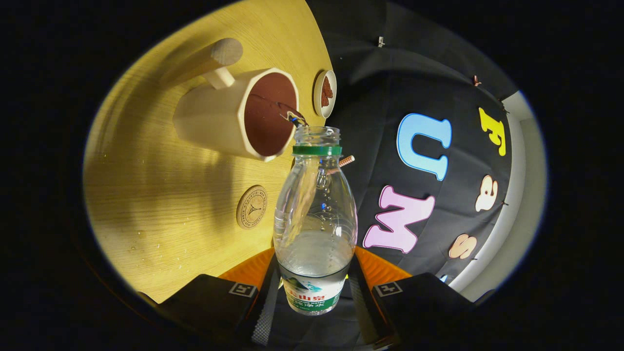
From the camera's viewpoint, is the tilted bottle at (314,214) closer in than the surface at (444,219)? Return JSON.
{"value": true}
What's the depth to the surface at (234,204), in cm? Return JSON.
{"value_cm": 23}
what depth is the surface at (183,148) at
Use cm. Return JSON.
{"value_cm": 13}
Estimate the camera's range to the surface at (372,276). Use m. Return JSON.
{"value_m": 0.08}
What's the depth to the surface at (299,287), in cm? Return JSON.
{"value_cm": 10}
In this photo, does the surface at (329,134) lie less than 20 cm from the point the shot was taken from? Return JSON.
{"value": true}
